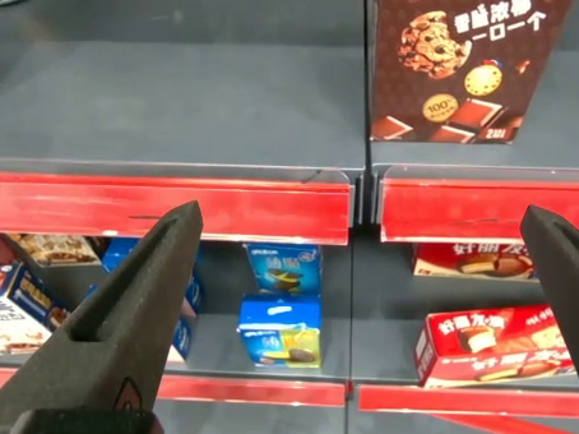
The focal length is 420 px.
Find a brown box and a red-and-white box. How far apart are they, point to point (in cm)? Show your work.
Brown box: pixel (462, 50), depth ≈ 21.7 cm
Red-and-white box: pixel (480, 345), depth ≈ 51.9 cm
Offset in the image plane ≈ 26.5 cm
Depth offset = 51.9 − 21.7 = 30.2 cm
Distance = √(offset in the image plane² + depth offset²) = √(26.5² + 30.2²) = 40.2 cm
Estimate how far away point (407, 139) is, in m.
0.268
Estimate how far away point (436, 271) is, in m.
0.693
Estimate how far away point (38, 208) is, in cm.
26.5
